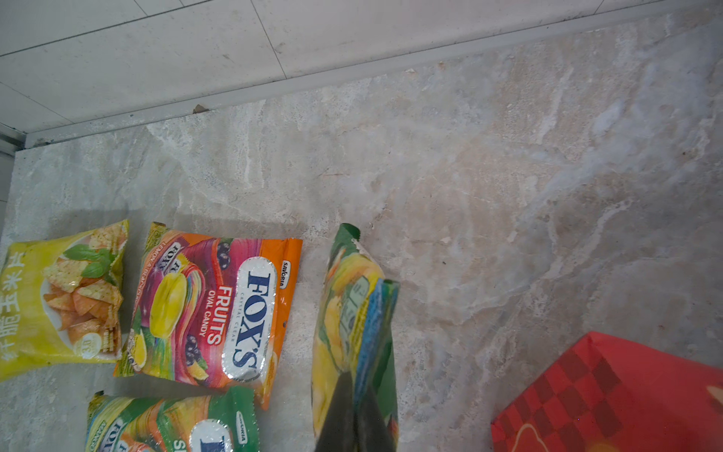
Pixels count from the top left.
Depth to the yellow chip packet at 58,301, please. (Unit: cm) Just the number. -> 21.8
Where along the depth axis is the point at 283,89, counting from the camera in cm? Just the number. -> 26.3
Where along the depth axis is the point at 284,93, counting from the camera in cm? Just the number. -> 26.2
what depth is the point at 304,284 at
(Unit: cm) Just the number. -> 23.0
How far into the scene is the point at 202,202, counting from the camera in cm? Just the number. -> 25.9
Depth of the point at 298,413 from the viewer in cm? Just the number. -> 21.6
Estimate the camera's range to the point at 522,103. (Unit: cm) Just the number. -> 22.3
